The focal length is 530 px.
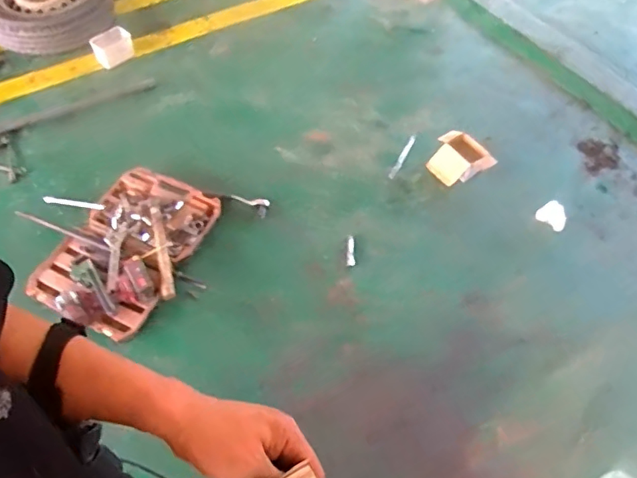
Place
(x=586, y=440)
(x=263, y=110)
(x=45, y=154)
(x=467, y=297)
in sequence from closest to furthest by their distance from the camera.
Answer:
(x=586, y=440) < (x=467, y=297) < (x=45, y=154) < (x=263, y=110)

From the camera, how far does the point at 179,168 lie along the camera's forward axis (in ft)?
6.054

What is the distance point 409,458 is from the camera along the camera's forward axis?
1.403 metres

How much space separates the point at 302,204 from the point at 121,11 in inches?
49.39

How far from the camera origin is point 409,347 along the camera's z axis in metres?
1.563

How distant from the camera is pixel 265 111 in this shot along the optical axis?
2.002 m

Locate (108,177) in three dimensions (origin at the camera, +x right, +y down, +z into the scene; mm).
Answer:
(-724, -211, 1789)

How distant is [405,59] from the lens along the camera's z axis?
2.194 metres

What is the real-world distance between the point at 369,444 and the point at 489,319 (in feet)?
1.722

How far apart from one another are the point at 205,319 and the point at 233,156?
0.633 m

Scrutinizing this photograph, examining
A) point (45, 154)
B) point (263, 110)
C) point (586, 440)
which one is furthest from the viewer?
point (263, 110)

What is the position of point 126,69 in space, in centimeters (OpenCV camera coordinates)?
(-77.9, -68.6, 210.7)

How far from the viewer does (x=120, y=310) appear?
1501 mm

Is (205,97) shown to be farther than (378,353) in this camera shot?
Yes

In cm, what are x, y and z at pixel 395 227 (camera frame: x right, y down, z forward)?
(25.5, -3.9, 178.6)

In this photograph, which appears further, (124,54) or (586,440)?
(124,54)

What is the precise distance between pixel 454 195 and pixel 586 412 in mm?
795

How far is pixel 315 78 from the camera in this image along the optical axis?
211.6cm

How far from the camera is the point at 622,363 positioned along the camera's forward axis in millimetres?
1551

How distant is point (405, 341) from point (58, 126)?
1.430m

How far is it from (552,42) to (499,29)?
8.86 inches

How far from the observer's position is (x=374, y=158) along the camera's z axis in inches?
75.60
